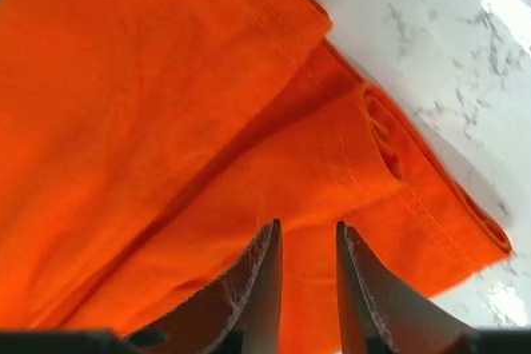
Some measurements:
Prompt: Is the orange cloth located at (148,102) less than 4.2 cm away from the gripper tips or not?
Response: No

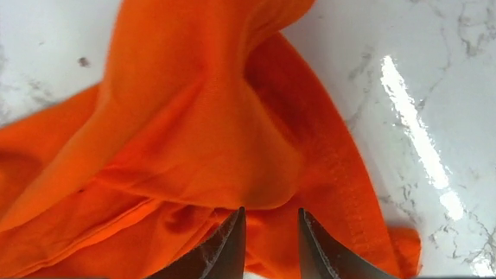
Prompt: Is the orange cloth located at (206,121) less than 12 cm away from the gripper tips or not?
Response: Yes

